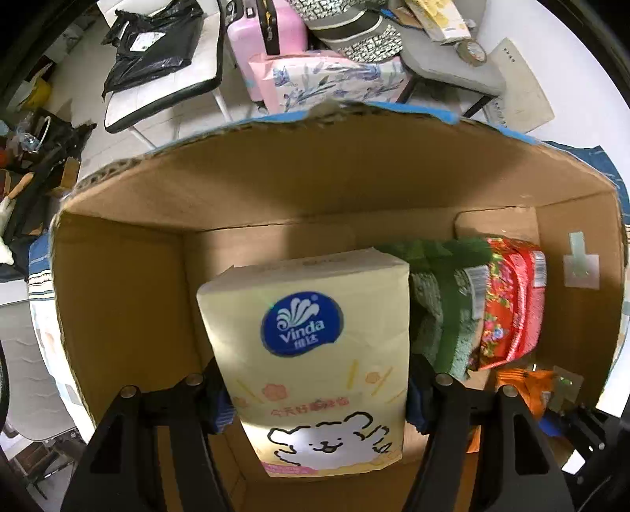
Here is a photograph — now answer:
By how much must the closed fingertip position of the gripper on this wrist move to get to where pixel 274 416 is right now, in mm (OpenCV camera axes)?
(-15, 18, -58)

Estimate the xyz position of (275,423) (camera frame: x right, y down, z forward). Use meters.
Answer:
(-0.015, 0.056, 0.073)

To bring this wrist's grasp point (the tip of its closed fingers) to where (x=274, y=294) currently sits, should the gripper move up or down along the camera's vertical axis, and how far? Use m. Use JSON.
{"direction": "up", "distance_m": 0.027}

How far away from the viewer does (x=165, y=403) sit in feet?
0.212

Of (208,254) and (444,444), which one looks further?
(208,254)

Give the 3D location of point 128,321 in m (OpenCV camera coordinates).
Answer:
(-0.108, 0.031, 0.105)

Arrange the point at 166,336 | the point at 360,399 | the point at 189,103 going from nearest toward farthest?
the point at 360,399, the point at 166,336, the point at 189,103

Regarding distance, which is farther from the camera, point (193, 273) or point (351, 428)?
point (193, 273)

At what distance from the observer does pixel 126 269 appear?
108mm

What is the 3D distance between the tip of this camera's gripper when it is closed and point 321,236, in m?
0.076

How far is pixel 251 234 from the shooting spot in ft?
0.590

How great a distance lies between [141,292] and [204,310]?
0.303 ft

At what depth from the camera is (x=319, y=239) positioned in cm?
18.0

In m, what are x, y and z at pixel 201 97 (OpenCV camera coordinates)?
(-0.557, -0.813, 0.855)

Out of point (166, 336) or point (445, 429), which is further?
point (166, 336)

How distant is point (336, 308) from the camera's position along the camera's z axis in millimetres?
67

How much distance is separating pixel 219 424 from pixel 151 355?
9.0 centimetres

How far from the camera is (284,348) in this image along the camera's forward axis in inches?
2.68

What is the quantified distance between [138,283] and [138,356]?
0.146ft

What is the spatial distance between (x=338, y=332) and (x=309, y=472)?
7.2 centimetres

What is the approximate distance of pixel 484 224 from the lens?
18.0cm

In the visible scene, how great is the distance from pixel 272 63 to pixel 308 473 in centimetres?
86.0

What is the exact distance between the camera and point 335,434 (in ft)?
0.242

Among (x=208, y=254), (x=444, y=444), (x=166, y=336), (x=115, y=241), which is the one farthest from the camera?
(x=208, y=254)

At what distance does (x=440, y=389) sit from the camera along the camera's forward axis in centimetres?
7.0

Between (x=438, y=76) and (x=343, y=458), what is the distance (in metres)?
0.882

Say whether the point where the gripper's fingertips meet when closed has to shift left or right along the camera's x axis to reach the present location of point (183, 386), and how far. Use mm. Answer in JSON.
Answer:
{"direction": "left", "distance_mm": 49}
